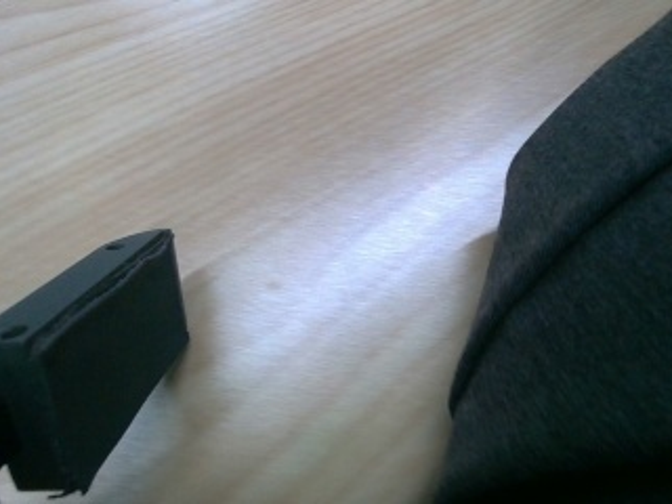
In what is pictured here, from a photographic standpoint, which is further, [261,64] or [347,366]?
[261,64]

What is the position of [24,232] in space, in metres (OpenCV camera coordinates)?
(-0.070, -0.005, 0.109)

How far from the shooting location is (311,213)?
10.9cm

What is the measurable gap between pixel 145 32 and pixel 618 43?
135 millimetres

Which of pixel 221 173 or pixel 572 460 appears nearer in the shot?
pixel 572 460

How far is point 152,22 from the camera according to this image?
0.429 ft

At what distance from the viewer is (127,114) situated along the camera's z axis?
12.0cm

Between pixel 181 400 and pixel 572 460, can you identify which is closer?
pixel 572 460

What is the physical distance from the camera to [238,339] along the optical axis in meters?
0.10

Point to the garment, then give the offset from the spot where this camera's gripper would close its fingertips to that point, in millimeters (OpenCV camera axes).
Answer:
[664, 284], offset (12, 1, -68)

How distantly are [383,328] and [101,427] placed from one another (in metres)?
0.06

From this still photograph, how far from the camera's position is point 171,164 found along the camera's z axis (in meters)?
0.12

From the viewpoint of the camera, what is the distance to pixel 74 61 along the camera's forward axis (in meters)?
0.13

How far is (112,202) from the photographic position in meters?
0.11

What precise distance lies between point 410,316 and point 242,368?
0.04m

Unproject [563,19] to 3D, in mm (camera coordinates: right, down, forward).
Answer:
(68, -70, 130)

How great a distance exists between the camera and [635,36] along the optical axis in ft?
0.42

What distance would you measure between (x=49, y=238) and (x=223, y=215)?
0.04 meters
